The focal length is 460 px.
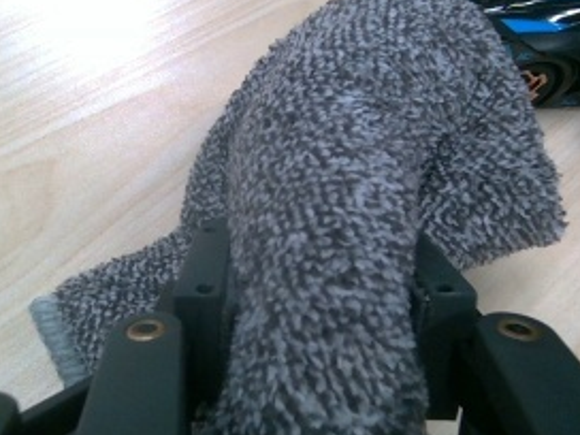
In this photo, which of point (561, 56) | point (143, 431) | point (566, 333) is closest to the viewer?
point (143, 431)

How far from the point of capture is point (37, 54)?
0.17 metres

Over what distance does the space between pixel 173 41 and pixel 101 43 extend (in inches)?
1.12

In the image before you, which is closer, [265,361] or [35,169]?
[265,361]

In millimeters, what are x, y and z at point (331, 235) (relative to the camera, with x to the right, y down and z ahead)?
(6, 3, 69)

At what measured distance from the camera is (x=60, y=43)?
177 millimetres

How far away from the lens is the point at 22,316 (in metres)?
0.12

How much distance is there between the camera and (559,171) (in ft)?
0.53

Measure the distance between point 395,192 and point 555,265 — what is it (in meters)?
0.09

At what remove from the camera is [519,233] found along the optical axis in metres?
0.09

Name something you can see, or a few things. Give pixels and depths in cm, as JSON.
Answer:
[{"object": "bunched grey terry cloth", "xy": [361, 171], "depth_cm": 7.4}]

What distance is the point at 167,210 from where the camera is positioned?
0.14 meters

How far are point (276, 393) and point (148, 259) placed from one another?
0.06 metres

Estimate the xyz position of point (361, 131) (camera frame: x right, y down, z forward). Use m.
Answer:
(0.012, -0.014, 0.079)

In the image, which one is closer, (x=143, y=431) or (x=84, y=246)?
(x=143, y=431)

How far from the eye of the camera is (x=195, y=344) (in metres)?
0.07

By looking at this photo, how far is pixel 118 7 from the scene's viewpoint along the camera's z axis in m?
0.19

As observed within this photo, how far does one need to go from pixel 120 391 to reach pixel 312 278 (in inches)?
1.16
